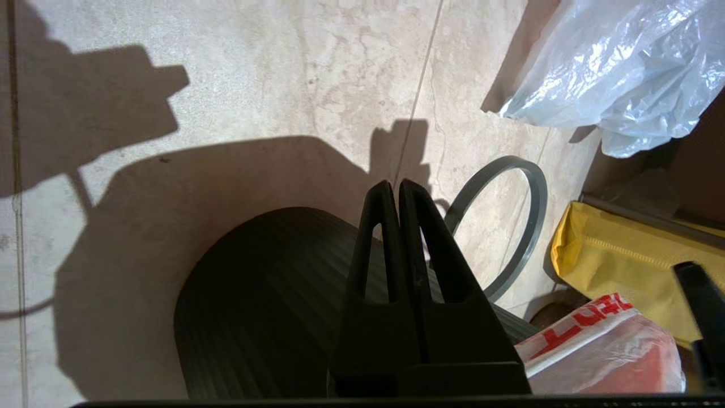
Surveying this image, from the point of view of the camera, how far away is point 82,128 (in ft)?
0.739

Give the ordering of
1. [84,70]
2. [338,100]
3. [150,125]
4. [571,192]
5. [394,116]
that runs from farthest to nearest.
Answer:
1. [571,192]
2. [394,116]
3. [338,100]
4. [150,125]
5. [84,70]

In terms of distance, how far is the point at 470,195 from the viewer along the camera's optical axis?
474 mm

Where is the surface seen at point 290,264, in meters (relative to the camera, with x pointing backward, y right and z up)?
(-0.235, -0.046, -0.036)

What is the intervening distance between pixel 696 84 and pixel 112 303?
2.255 ft

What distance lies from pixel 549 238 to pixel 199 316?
652 mm

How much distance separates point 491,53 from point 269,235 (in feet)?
1.070

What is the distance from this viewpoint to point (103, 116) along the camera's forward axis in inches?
9.01

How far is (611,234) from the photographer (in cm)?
65.3

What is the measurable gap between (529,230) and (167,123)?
0.574m

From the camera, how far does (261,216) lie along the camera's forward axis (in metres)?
0.317

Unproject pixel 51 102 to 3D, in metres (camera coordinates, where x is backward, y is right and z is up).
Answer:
(-0.213, -0.181, 0.062)

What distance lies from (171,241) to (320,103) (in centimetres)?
16.4

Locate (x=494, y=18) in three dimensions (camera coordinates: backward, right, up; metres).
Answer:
(-0.402, 0.146, 0.210)

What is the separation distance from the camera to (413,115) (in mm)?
383

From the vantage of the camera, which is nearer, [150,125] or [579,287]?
[150,125]

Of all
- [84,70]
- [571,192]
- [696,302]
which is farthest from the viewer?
[571,192]

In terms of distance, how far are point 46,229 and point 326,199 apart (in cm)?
20.8

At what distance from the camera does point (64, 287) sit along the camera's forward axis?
0.256m

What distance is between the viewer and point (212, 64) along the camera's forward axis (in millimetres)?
255

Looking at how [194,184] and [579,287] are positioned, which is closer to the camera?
[194,184]

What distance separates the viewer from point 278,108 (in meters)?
0.294

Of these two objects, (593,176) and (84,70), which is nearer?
(84,70)
